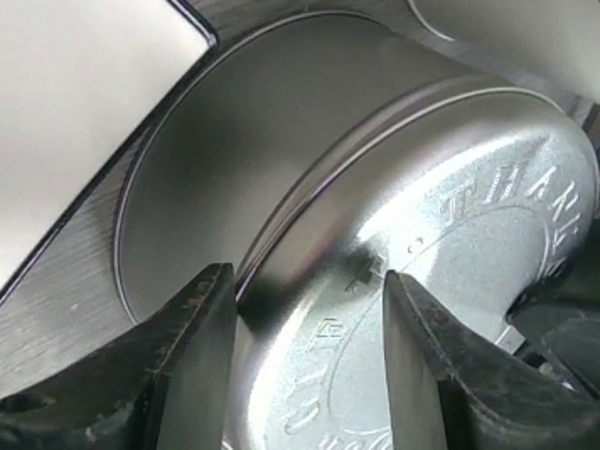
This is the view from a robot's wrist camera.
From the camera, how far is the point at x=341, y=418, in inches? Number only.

7.2

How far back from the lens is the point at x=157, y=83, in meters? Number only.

0.149

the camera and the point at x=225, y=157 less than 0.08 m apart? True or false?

False.

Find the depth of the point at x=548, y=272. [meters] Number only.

0.212

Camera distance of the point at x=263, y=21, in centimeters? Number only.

18.6

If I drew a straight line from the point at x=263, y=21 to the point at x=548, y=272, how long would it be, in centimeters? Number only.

11.9

